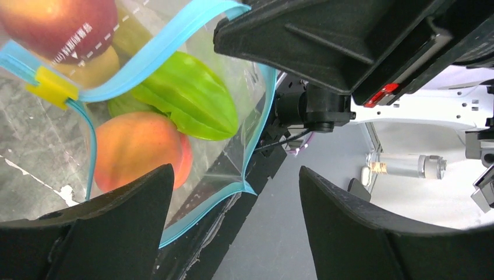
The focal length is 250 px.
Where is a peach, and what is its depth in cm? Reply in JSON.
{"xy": [137, 149], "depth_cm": 17.6}
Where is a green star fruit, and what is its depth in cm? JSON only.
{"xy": [193, 96], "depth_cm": 19.2}
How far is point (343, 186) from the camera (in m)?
0.716
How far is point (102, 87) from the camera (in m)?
0.099
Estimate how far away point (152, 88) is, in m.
0.191
